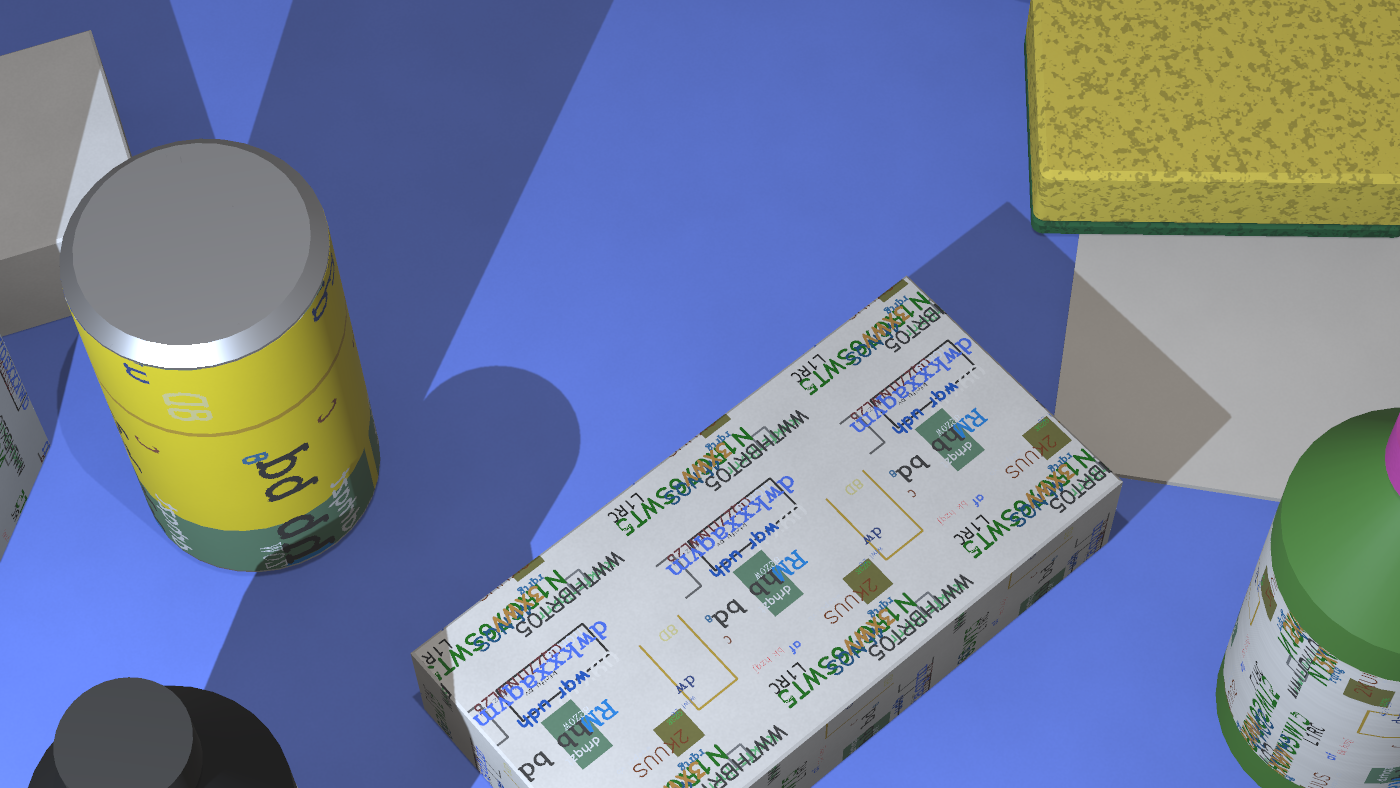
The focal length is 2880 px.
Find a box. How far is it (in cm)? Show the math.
Location: (779, 573)
Edge pixels: (668, 457), (877, 731)
Size in the image = sqrt((877 - 668)^2 + (731 - 457)^2) = 345 px
Actual size: about 9.1 cm
Depth = focal length * actual size / size in the image = 2880 * 9.1 / 345 = 76.0 cm
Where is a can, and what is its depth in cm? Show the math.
Location: (225, 351)
Edge pixels: (101, 387), (351, 324)
Size in the image = sqrt((351 - 101)^2 + (387 - 324)^2) = 258 px
Actual size: about 6.4 cm
Depth = focal length * actual size / size in the image = 2880 * 6.4 / 258 = 71.4 cm
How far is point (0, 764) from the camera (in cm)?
76.6
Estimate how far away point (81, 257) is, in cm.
69.9
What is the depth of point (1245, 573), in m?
0.79
